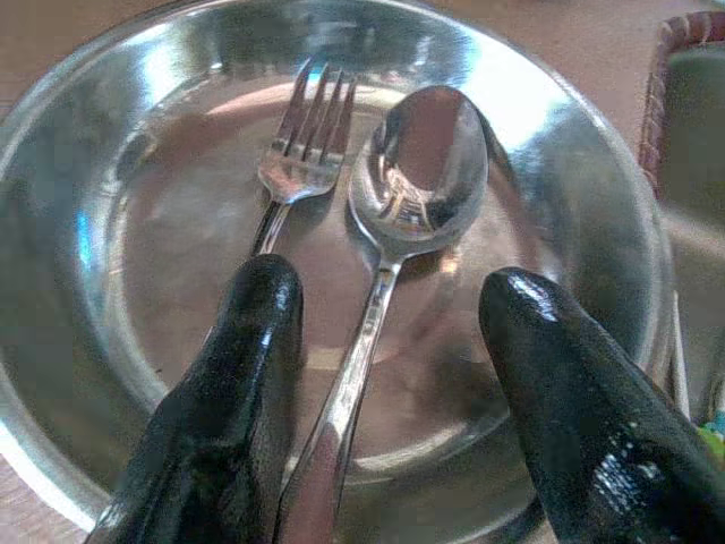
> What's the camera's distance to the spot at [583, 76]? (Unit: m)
0.216 metres
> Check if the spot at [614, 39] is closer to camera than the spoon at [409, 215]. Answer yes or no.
no
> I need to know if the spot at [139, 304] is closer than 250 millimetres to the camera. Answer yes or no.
yes
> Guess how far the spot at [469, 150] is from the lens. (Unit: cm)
13.8 centimetres
